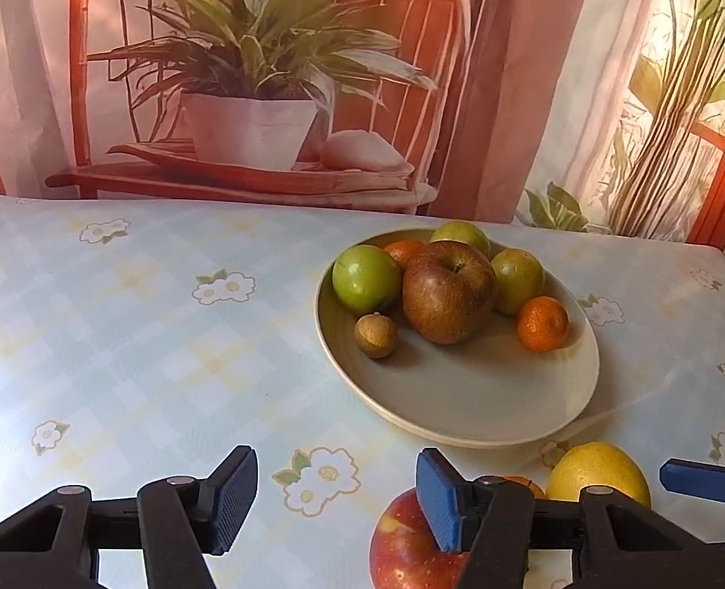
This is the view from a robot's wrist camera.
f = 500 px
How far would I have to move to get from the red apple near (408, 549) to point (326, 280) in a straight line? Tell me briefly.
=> About 7.6in, straight-line.
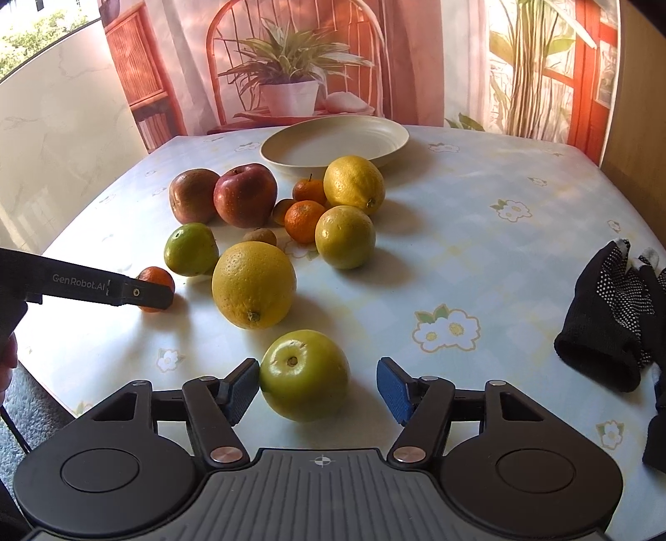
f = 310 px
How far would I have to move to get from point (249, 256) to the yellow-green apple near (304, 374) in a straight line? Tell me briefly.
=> About 3.7in, straight-line.
